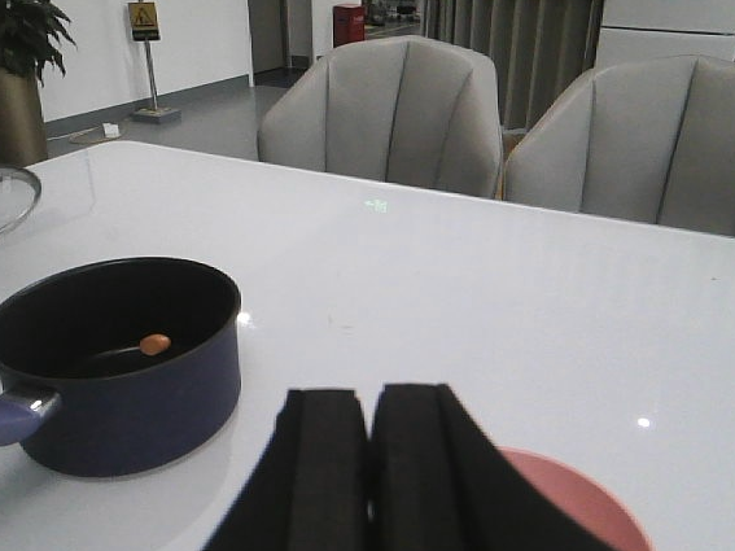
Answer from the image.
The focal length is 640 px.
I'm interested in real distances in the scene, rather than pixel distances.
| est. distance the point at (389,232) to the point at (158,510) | 474 mm |
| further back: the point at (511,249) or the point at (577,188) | the point at (577,188) |
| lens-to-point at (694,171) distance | 1044 mm |
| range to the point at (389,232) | 800 mm |
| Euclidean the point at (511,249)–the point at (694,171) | 478 mm |
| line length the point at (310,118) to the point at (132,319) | 802 mm |
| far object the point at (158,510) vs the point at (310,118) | the point at (310,118) |
